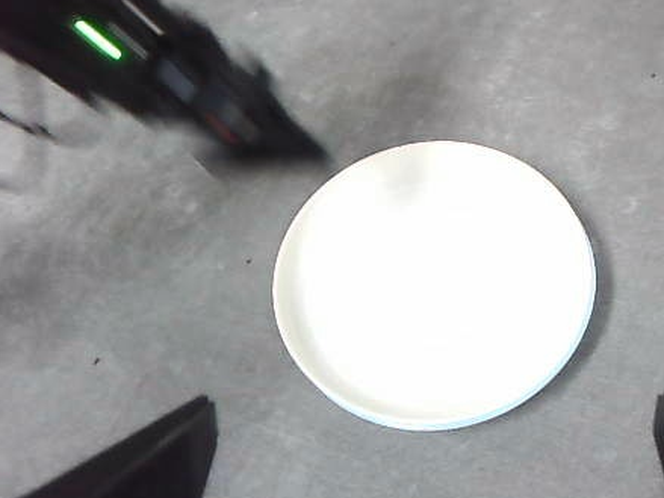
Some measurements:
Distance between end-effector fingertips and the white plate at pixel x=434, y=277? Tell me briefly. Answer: Something like 33.6 centimeters.
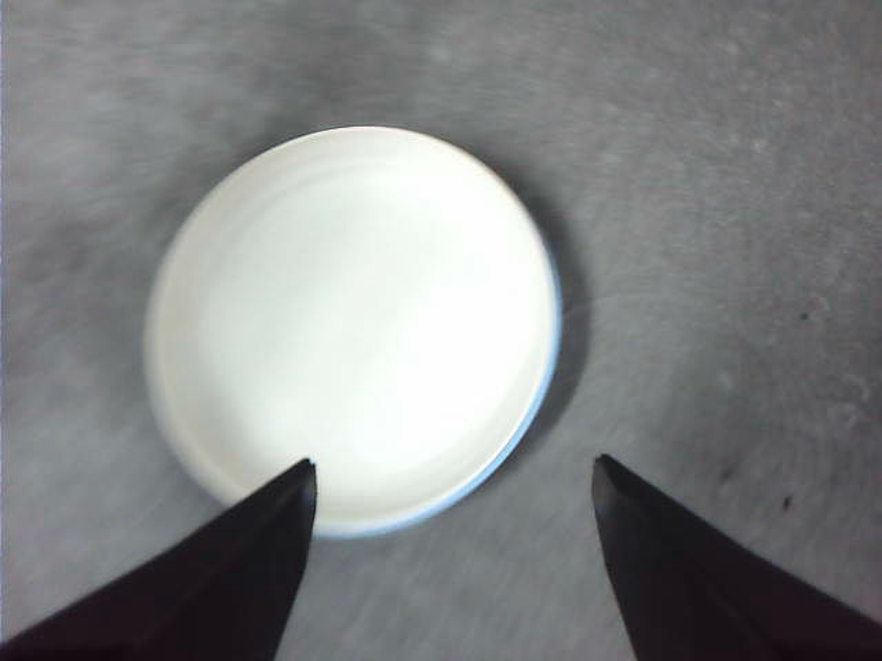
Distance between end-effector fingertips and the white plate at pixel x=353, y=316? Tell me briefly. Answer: Something like 21.4 centimeters.
